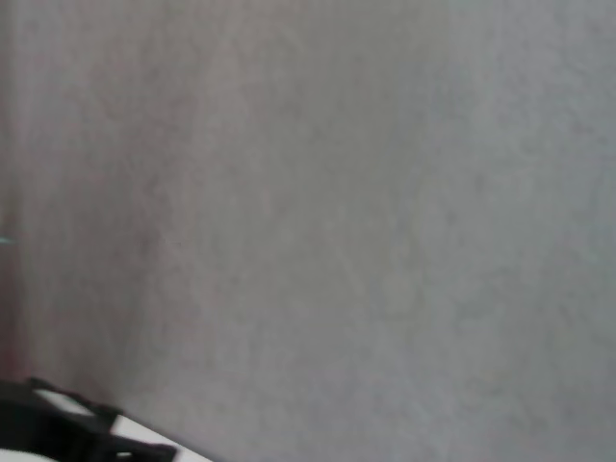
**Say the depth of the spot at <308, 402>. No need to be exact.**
68 cm

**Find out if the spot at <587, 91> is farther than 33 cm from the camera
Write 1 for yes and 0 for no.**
1

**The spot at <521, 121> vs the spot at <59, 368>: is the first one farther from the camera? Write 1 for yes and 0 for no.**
0

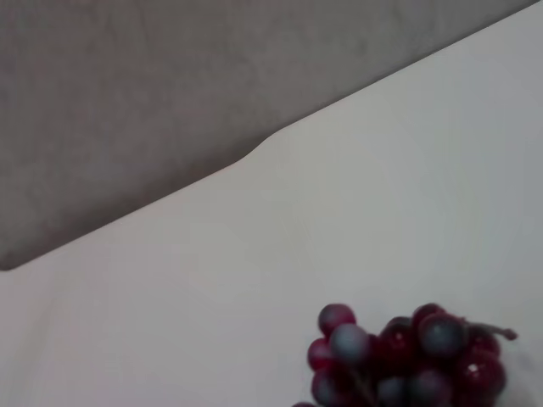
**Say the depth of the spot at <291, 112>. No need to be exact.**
56 cm

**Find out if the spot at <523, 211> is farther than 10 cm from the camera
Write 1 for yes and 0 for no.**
1

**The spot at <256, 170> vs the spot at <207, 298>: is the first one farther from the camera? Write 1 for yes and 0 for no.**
1

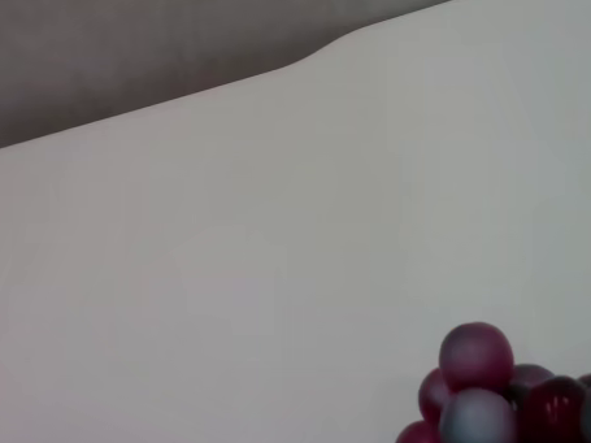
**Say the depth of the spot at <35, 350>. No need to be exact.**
37 cm

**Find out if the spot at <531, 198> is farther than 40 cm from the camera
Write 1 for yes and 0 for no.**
0

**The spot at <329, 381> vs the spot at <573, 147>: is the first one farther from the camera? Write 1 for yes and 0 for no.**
0

